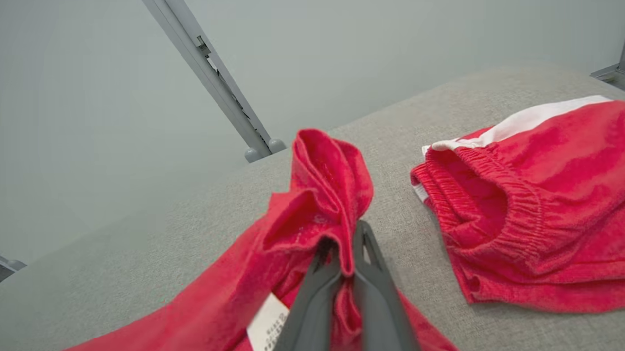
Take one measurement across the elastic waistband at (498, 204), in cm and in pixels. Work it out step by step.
Real size ≈ 5.1 cm
Opposite edges: (444, 234), (531, 186)
Apparent size = √((531 - 444)² + (234 - 186)²) = 99 px
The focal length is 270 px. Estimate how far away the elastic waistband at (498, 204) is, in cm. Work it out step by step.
Distance = focal length × real size / apparent size = 270 × 5.1 / 99 = 13.9 cm
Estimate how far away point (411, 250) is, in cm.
19.4
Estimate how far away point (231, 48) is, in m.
0.57
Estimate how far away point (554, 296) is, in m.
0.14
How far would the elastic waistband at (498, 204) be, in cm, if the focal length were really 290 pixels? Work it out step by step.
Distance = focal length × real size / apparent size = 290 × 5.1 / 99 = 14.9 cm
